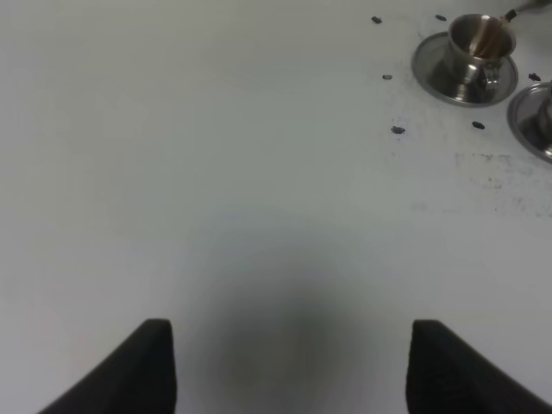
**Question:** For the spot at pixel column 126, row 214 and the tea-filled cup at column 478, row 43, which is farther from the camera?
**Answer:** The tea-filled cup at column 478, row 43.

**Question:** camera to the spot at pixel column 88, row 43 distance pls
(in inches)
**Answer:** 18.9 in.

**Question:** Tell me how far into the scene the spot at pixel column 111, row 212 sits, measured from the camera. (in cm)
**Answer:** 38.2 cm.

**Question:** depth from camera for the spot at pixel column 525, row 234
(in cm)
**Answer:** 39.1 cm.

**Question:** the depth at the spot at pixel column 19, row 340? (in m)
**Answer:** 0.328 m.

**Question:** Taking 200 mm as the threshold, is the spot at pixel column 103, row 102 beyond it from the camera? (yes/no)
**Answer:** Yes.

